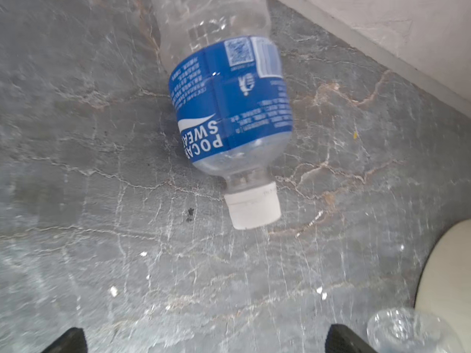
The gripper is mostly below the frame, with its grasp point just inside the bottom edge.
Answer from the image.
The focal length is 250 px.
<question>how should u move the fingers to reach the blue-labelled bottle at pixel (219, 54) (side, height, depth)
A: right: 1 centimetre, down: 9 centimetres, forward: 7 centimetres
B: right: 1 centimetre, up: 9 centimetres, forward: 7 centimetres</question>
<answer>B</answer>
